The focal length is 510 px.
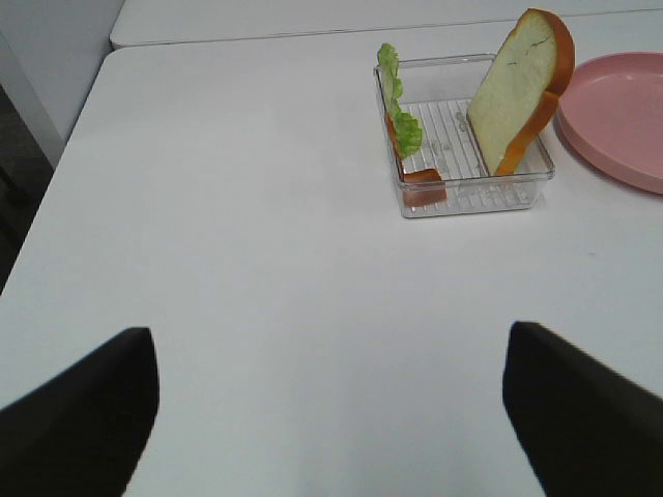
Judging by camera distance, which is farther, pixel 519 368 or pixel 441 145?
pixel 441 145

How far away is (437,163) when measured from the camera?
1.703ft

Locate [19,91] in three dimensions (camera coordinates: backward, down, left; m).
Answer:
(-0.523, -0.136, 0.315)

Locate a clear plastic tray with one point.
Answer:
[471,206]

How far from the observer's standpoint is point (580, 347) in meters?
0.38

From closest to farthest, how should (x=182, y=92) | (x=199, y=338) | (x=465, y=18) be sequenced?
(x=199, y=338) < (x=182, y=92) < (x=465, y=18)

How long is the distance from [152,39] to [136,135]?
20.1 cm

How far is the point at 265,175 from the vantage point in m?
0.52

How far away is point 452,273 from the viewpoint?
43.0 cm

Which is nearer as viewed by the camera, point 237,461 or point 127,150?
point 237,461

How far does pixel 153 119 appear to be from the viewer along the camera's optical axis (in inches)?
22.97

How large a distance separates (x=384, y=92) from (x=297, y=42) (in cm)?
22.4

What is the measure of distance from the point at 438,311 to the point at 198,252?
0.703ft

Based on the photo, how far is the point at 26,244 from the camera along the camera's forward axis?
469 mm

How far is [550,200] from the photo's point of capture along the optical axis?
48.0 centimetres

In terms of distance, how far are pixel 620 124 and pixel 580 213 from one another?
0.448 feet

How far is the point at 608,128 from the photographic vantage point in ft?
1.74

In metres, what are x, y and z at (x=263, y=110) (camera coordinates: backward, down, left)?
(-0.589, -0.133, 0.076)
